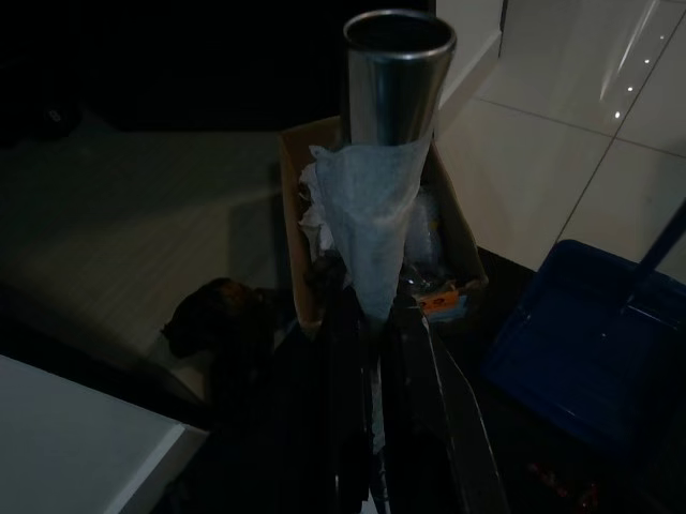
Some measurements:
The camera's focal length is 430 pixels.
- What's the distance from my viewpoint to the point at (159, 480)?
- 60.9 centimeters.
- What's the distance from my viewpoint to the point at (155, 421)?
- 57.3 centimeters.
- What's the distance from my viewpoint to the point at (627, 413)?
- 57.7 centimeters.
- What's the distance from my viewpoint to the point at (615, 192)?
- 77.5 centimeters.
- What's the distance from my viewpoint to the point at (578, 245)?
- 60.3 centimeters.
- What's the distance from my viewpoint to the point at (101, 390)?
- 48.2 centimeters.
